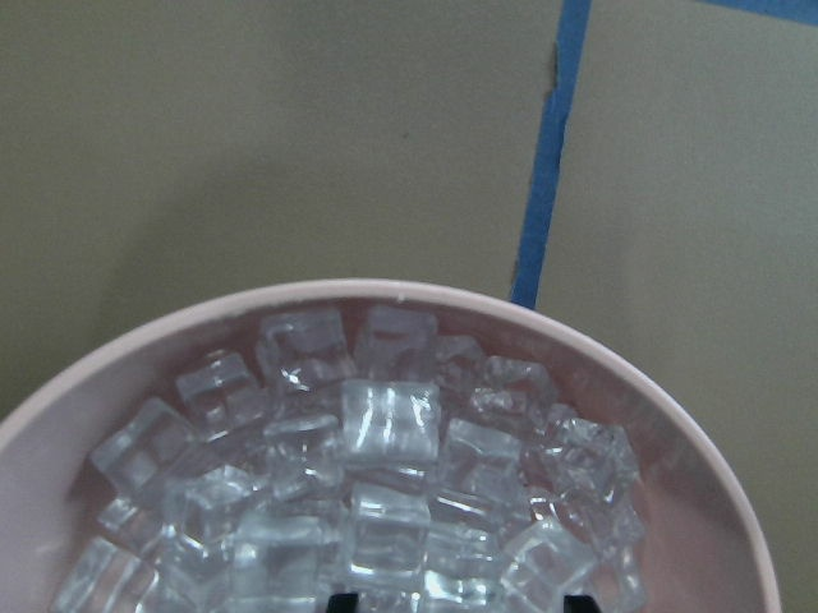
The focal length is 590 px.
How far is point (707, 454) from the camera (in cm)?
12.9
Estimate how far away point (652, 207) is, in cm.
22.1
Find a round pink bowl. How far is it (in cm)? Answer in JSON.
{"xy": [706, 556], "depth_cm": 15.3}
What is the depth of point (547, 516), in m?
0.178
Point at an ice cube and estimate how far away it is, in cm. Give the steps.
Position in the image: (396, 337)
Opposite edges: (357, 341), (434, 345)
Apparent size = √((434 − 357)² + (345 − 341)²) = 77 px
Real size ≈ 2.1 cm
Distance from the camera = focal length × real size / apparent size = 590 × 2.1 / 77 = 16.1 cm
